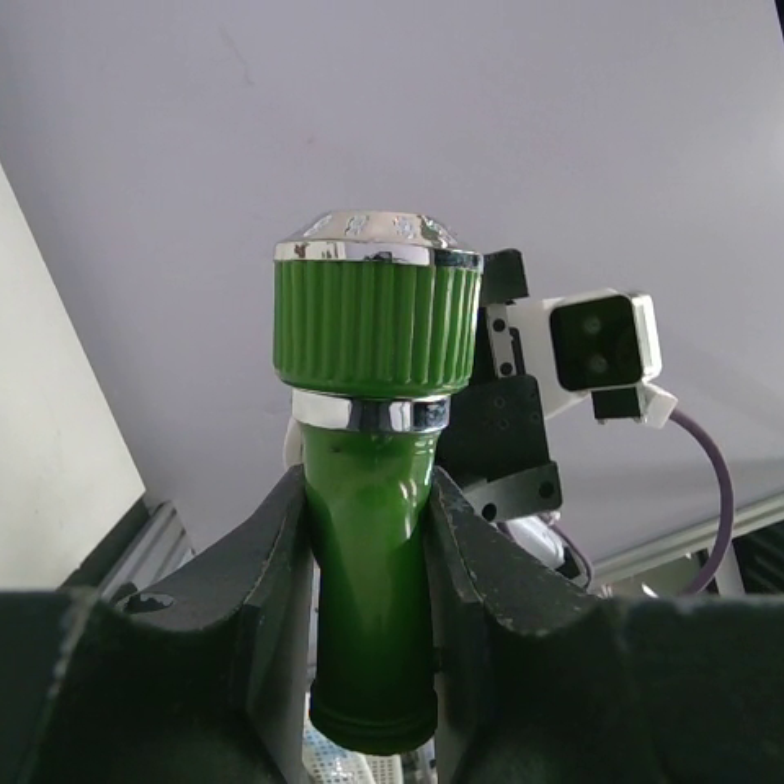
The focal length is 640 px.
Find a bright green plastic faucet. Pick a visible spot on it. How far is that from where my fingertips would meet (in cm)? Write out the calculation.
Where the fingertips would meet: pixel (369, 475), depth ≈ 14.9 cm
Bright green plastic faucet: pixel (374, 286), depth ≈ 10.4 cm
Forward = object depth - fingertip depth = 10.4 - 14.9 = -4.5 cm
Right of the fingertips ≈ 0.1 cm
Down from the fingertips ≈ -3.6 cm
Distance = sqrt(forward^2 + right^2 + down^2) = sqrt((-4.5)^2 + 0.1^2 + (-3.6)^2) = 5.8 cm
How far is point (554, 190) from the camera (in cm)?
78.7
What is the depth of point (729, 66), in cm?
77.0
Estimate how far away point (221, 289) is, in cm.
78.6
